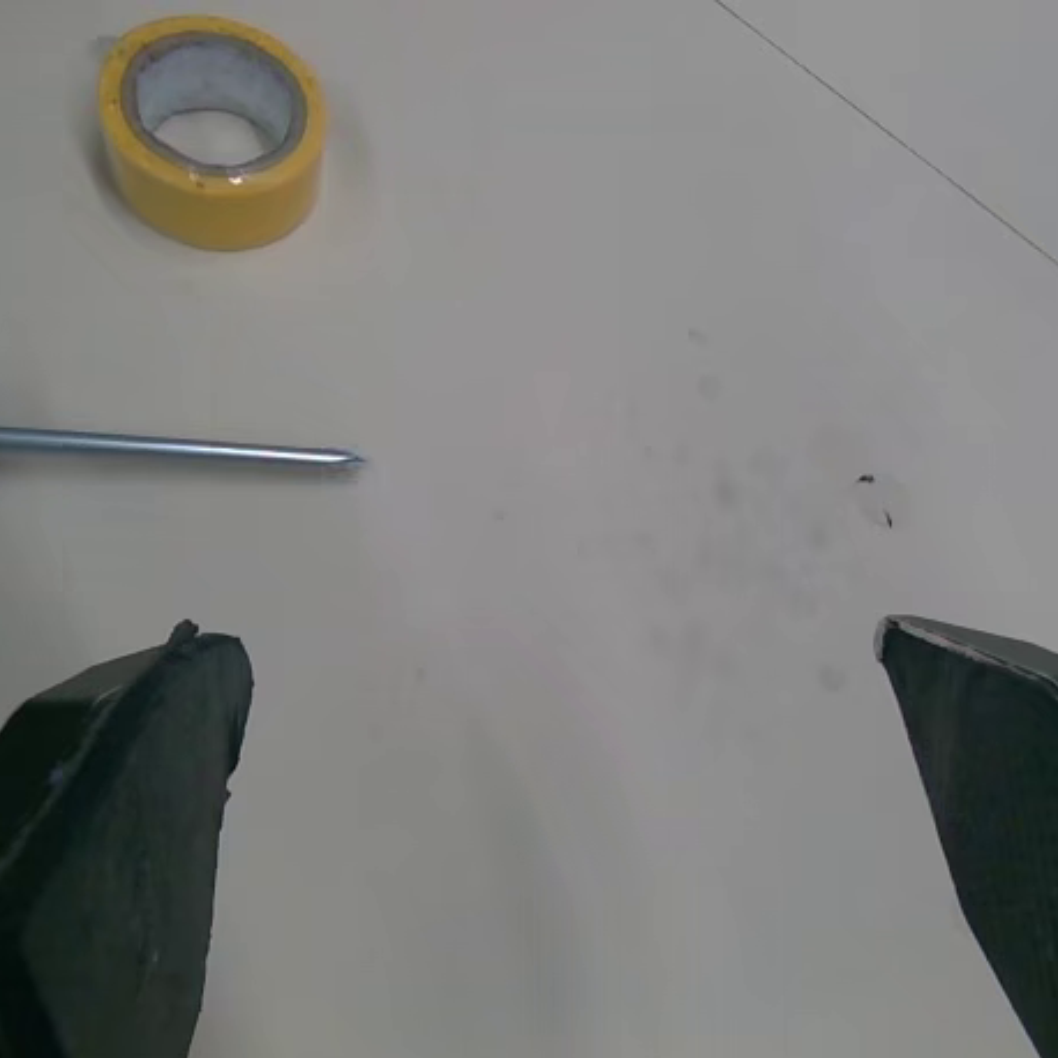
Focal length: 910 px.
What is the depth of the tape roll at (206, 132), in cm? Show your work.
Physical size ≈ 4.3 cm
Edges: (105, 132), (324, 132)
Size in the image = 324 - 105 = 219 px
Depth = focal length · physical size / size in the image = 910 · 4.3 / 219 = 17.9 cm
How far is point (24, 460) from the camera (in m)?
0.16
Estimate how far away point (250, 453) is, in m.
0.17
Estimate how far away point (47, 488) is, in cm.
15.9
